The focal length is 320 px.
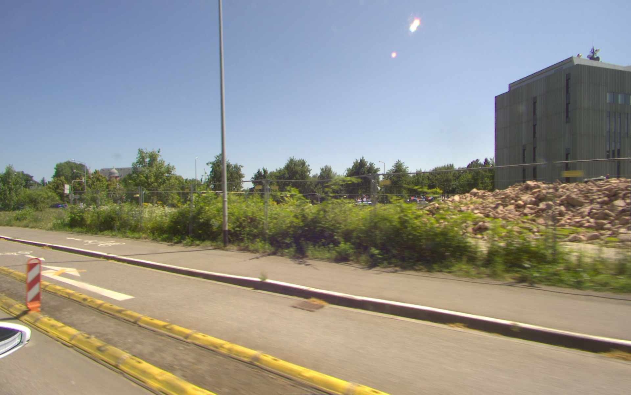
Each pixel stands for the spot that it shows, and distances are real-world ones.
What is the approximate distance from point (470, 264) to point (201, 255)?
260 inches

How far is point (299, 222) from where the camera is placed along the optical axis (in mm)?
9224

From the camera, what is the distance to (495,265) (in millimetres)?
6087

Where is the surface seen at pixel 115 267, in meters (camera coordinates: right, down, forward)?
(-4.85, 1.49, 7.81)

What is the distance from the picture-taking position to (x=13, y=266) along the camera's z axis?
25.6 feet

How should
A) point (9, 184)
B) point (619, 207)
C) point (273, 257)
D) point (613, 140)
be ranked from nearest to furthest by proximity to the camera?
1. point (273, 257)
2. point (619, 207)
3. point (9, 184)
4. point (613, 140)

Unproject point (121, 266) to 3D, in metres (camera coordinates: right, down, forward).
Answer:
(-4.83, 1.49, 8.00)

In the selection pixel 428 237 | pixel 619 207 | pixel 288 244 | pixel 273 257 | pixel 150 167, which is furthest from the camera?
pixel 150 167

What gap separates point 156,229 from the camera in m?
12.9

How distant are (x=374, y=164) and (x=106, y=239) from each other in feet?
204

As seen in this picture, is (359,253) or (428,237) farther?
(359,253)

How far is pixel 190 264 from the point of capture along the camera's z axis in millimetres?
7746

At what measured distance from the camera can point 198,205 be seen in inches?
451

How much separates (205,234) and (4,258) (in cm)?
531

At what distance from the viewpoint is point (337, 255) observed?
7692mm

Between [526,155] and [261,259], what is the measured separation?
72.0 metres

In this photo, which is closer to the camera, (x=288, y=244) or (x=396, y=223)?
(x=396, y=223)

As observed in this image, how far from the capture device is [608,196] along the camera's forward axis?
1190 cm

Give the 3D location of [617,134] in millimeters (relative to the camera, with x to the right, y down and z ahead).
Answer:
(53779, -11788, 57525)

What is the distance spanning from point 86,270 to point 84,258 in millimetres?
2092

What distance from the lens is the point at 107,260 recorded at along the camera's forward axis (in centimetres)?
871

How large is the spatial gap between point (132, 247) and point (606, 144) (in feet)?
244

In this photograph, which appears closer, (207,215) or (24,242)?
(207,215)
